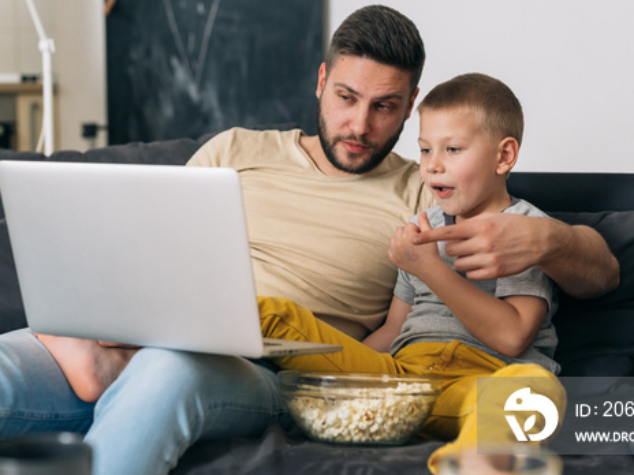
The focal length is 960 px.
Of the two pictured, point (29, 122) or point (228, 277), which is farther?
point (29, 122)

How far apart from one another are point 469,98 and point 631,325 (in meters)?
0.49

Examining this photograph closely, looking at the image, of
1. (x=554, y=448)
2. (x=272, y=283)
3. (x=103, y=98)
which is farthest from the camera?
(x=103, y=98)

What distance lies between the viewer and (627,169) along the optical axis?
3032 mm

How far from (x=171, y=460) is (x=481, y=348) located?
1.80 feet

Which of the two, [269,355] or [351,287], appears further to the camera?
[351,287]

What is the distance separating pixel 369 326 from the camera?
1.73 meters

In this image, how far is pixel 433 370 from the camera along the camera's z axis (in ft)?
4.87

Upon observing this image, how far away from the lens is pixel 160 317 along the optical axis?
1172 millimetres

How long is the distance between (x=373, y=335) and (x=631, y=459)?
50 centimetres

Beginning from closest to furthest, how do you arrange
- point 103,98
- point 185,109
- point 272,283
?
point 272,283
point 185,109
point 103,98

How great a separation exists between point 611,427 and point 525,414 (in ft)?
0.72

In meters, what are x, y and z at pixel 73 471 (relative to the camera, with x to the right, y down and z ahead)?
(-0.16, 0.16, 0.64)

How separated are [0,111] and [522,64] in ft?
9.70

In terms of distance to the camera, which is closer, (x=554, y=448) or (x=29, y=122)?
(x=554, y=448)

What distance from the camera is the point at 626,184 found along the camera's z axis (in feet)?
6.11

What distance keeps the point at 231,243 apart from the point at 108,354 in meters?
0.42

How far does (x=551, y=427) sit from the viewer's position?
1.33 meters

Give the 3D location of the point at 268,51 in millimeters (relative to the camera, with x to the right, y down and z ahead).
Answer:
(-187, -721, 3691)

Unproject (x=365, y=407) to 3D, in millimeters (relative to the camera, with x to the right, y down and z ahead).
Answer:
(65, 230, 1312)

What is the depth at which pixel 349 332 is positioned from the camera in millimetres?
1713

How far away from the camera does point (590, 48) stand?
310 centimetres

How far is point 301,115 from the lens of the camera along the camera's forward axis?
3.67 meters
